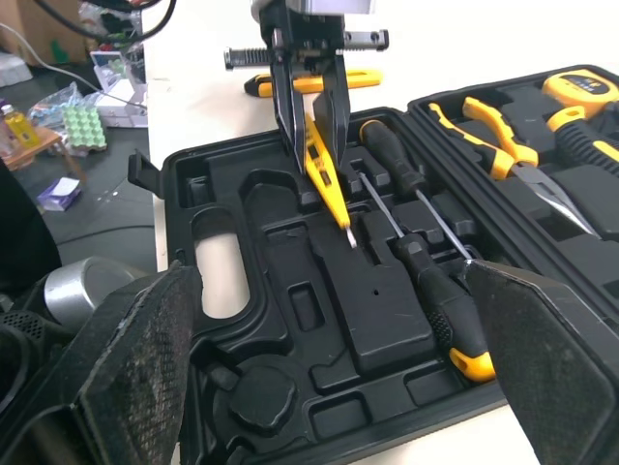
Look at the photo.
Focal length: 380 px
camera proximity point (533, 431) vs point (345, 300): point (533, 431)
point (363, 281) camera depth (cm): 20.6
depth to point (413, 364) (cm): 18.2
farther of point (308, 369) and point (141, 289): point (308, 369)
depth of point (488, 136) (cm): 28.6
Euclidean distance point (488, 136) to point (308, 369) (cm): 22.0
